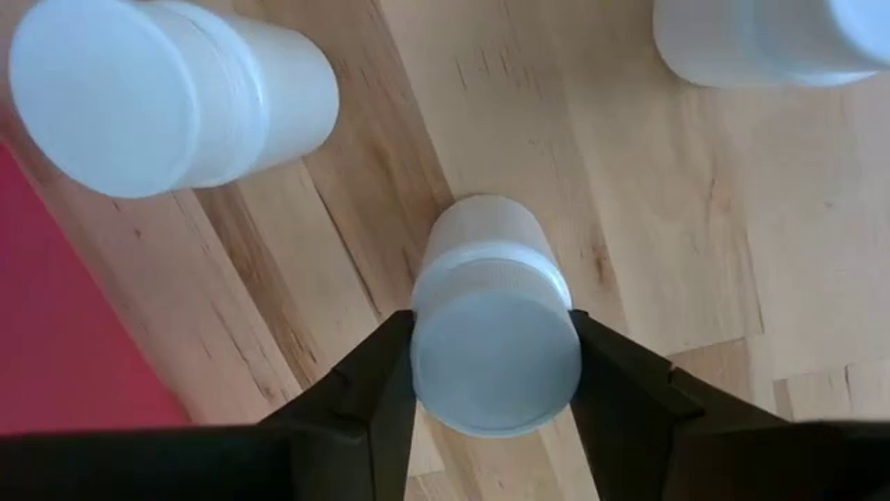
<question>Give me the width of the white-capped bottle, please.</question>
<answer>3.1 centimetres</answer>
